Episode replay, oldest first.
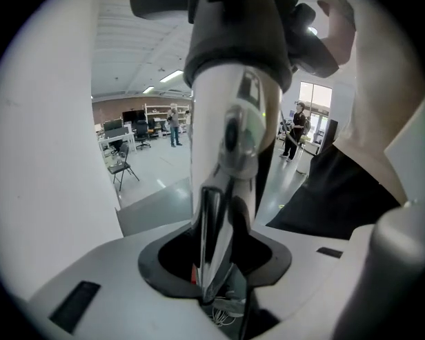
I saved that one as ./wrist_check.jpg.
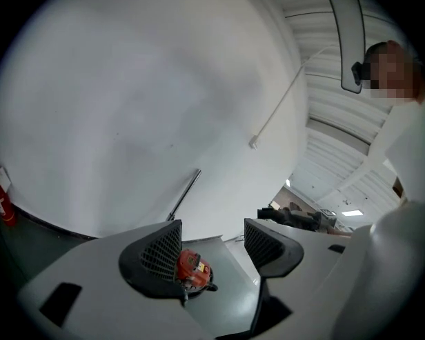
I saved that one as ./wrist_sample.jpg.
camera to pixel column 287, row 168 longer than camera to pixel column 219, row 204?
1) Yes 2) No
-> 1)
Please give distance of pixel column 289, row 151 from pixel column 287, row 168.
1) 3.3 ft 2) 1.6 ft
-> 2)
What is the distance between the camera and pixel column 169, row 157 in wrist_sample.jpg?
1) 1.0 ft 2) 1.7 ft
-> 2)
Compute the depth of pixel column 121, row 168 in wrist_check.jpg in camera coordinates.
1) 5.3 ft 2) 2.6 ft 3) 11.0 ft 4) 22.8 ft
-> 1)
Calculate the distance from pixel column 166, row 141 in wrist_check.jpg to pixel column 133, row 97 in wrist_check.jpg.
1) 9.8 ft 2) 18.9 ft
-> 1)
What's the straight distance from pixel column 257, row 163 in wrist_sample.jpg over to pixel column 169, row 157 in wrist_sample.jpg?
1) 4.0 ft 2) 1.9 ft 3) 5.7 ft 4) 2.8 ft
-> 4)
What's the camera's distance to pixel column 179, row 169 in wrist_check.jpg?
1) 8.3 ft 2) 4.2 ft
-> 1)
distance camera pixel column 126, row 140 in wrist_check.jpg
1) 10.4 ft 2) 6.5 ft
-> 1)
